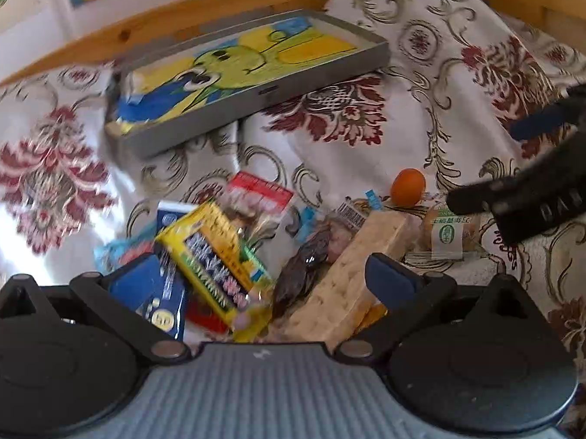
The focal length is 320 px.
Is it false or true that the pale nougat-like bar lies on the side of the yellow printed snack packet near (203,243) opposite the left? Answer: true
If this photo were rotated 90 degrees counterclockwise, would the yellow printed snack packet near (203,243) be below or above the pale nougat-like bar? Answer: below
